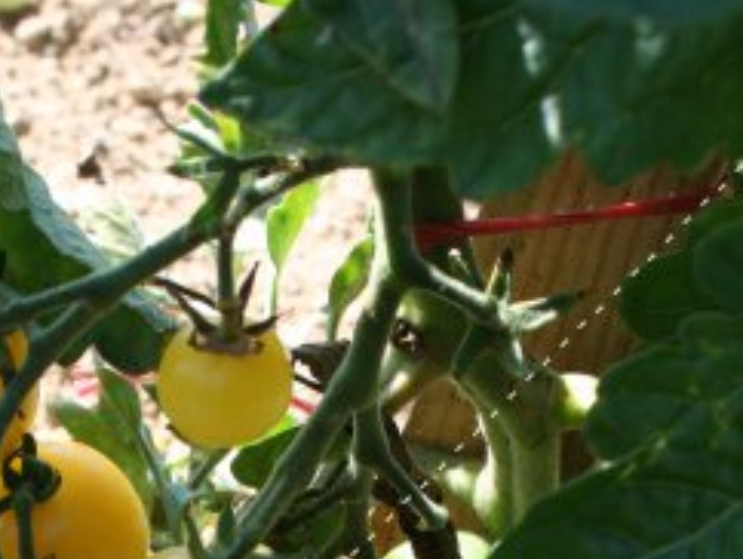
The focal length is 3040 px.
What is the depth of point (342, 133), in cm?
37.5
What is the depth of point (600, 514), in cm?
41.9
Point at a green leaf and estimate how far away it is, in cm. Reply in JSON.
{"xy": [19, 207], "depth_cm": 48.7}
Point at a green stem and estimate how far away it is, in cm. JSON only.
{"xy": [345, 379], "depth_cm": 47.0}
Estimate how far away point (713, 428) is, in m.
0.422
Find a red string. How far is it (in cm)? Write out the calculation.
Pixel: (563, 219)
Edges: (416, 238), (713, 191)
Apparent size = √((713 - 416)² + (238 - 191)²) = 301 px
Real size ≈ 5.0 cm
Distance = focal length · real size / apparent size = 3040 · 5.0 / 301 = 50.5 cm
